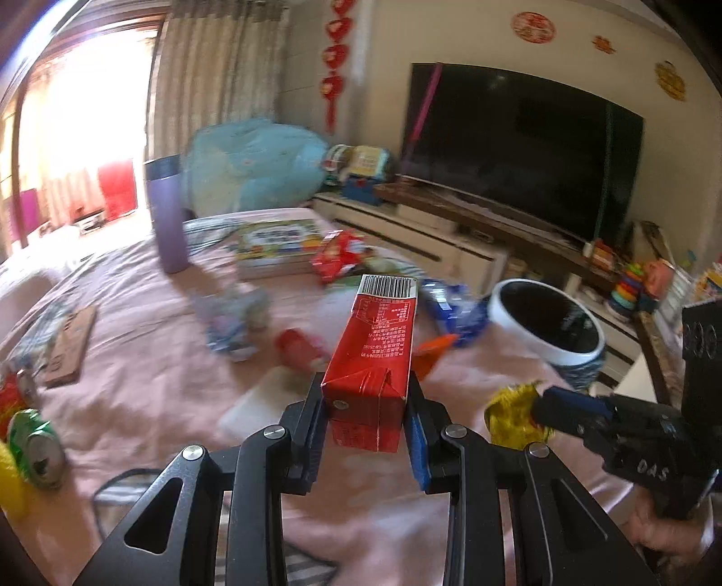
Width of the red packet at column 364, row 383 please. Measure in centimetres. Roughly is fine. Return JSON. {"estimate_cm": 3}
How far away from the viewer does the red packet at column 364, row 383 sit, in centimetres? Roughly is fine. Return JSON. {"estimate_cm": 9}
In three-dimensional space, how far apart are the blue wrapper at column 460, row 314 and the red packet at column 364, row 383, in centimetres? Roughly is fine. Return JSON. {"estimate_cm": 25}
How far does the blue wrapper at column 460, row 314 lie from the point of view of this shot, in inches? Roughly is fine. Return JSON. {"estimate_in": 12}
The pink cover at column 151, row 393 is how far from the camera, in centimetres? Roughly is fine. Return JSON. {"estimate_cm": 21}
